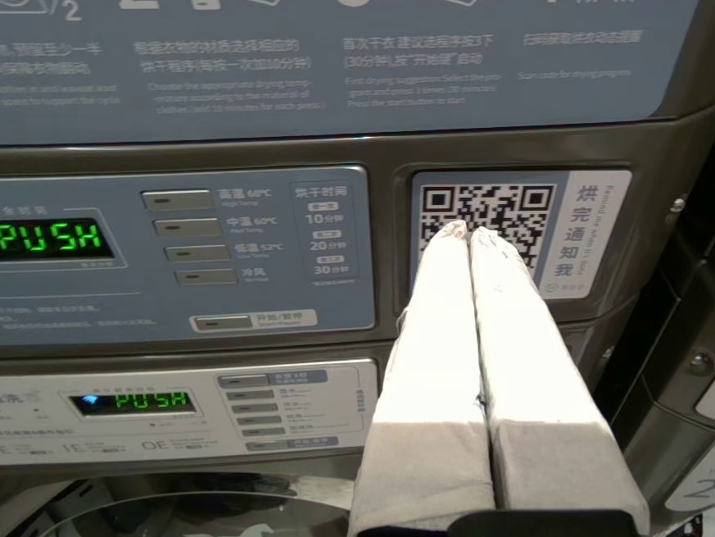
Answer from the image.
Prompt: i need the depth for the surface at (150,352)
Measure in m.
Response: 0.31

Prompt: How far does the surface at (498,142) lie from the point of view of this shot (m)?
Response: 0.22

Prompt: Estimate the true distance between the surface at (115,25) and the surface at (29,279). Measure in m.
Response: 0.14

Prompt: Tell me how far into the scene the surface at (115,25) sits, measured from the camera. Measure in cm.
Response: 19

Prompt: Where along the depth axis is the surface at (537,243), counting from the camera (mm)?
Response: 261

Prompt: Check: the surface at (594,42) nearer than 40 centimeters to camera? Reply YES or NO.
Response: YES

